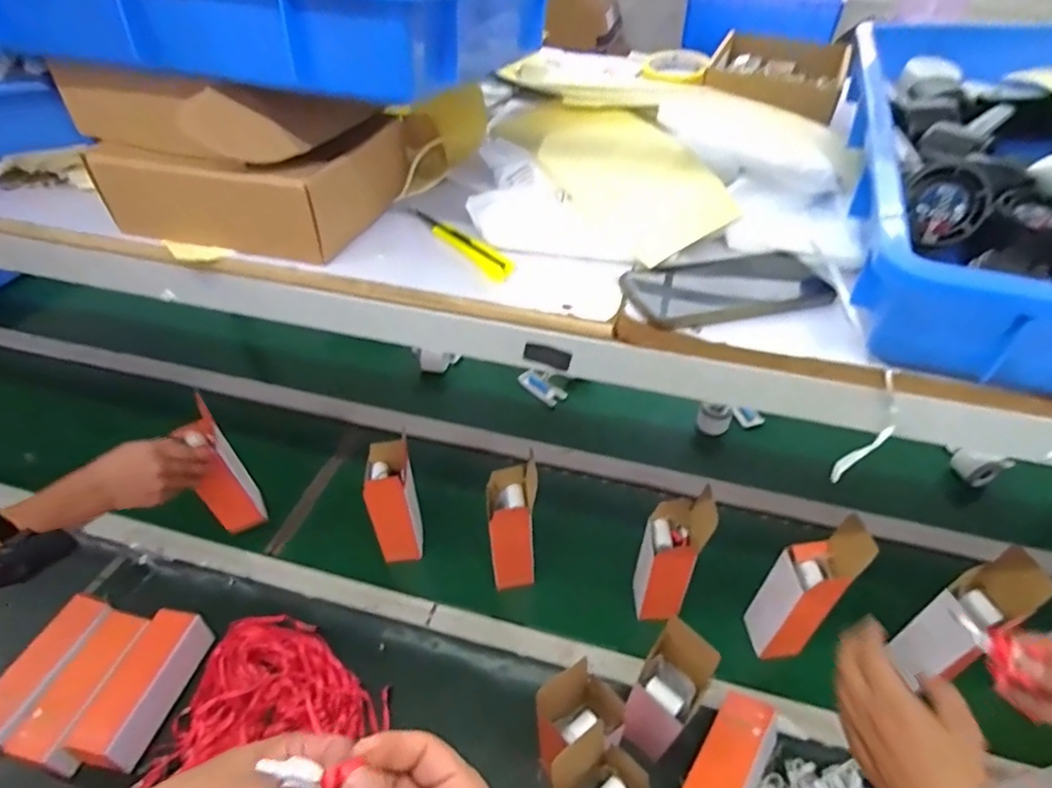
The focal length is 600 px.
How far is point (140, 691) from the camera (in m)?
0.724
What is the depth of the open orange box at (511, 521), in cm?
86.4
